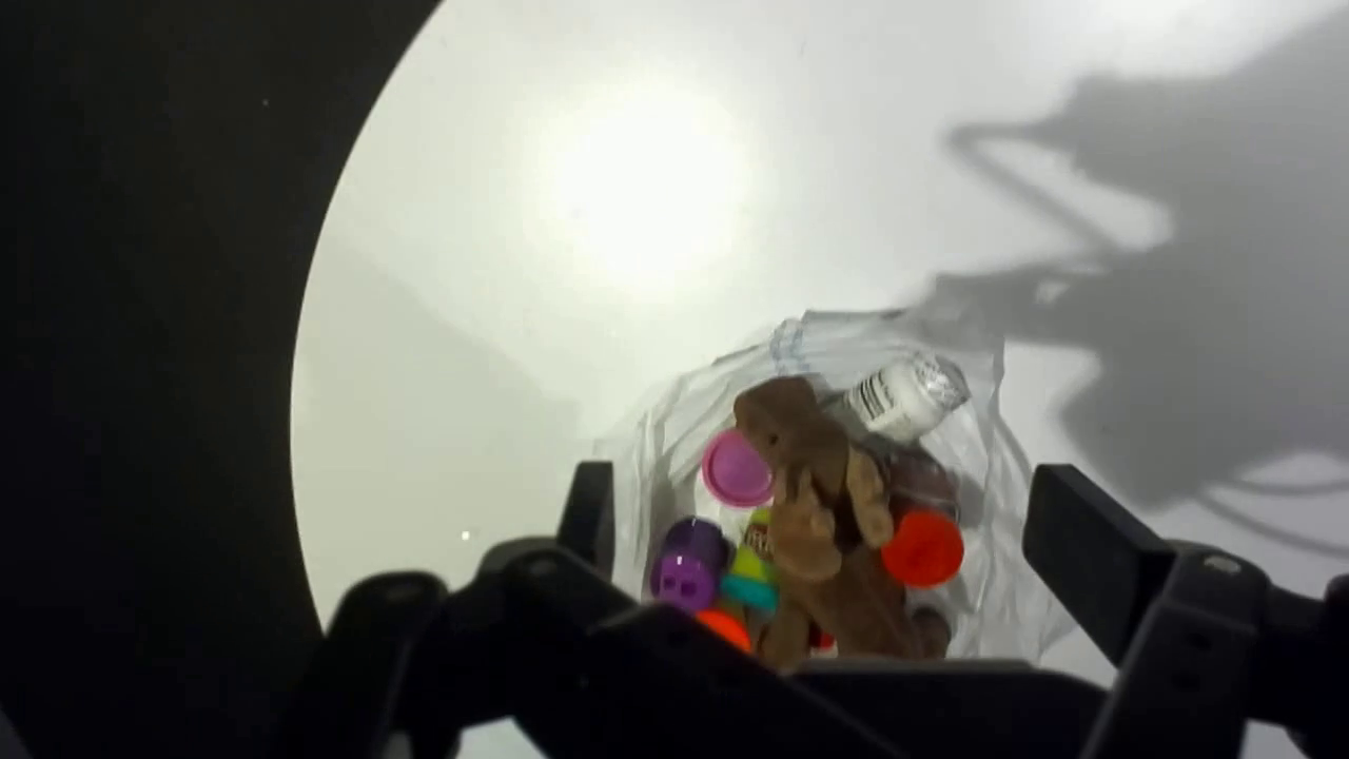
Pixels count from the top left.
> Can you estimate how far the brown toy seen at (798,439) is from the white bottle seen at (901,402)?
6.2 centimetres
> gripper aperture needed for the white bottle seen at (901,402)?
6.1 centimetres
